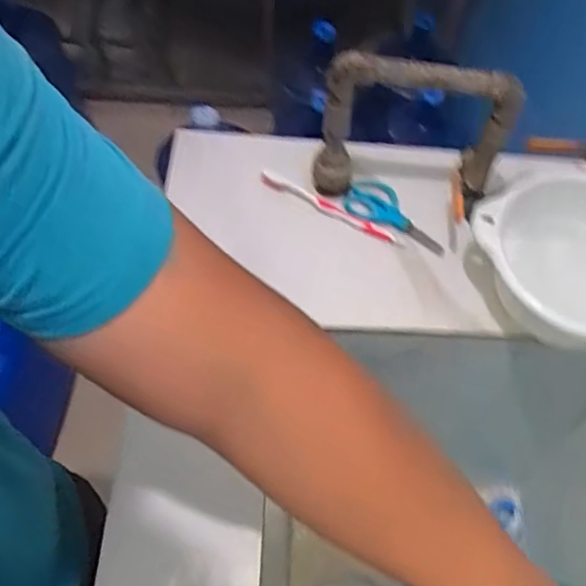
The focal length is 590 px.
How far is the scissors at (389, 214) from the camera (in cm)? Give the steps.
Edges: (342, 200), (443, 248)
Actual size across the view ~ 12.9 cm
Apparent size = sqrt((443 - 342)**2 + (248 - 200)**2) = 112 px
Depth = focal length * actual size / apparent size = 590 * 12.9 / 112 = 68.0 cm
